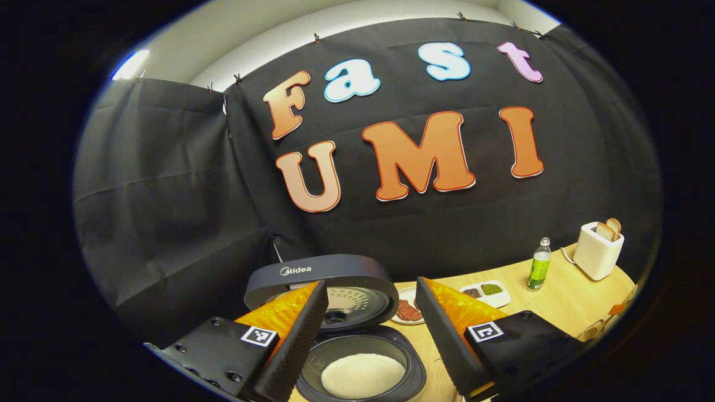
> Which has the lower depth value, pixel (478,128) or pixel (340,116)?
pixel (478,128)
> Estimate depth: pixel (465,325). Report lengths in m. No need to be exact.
0.07
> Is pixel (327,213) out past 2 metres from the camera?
No.
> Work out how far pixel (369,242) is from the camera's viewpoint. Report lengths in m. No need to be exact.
0.78
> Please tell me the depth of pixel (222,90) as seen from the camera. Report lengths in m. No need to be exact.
0.87
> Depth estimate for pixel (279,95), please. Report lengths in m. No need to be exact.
0.79
